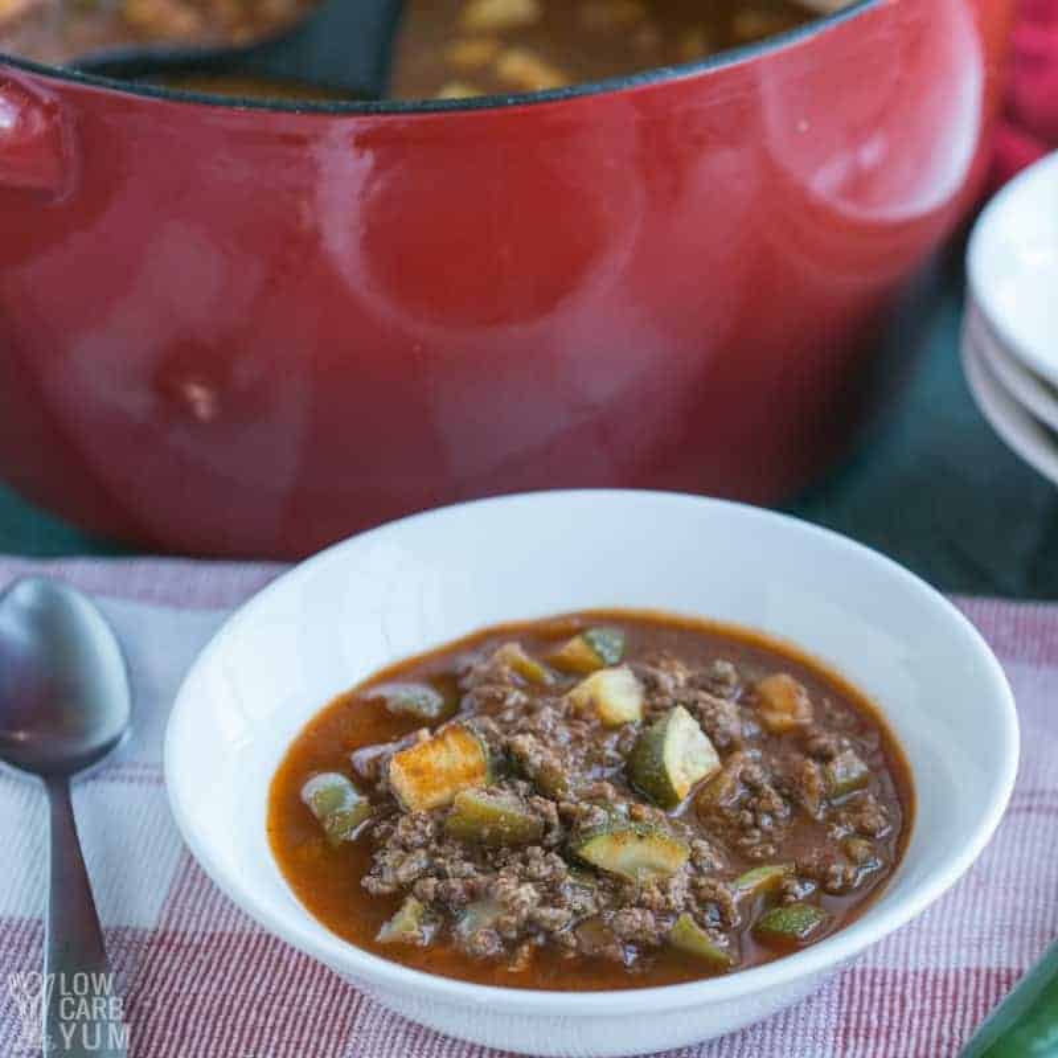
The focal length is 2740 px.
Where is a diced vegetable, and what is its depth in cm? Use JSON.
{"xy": [632, 851], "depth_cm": 57.1}
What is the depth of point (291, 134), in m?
0.626
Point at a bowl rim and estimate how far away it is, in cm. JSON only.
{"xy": [626, 999], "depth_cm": 53.0}
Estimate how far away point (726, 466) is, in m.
0.739
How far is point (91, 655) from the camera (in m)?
0.683
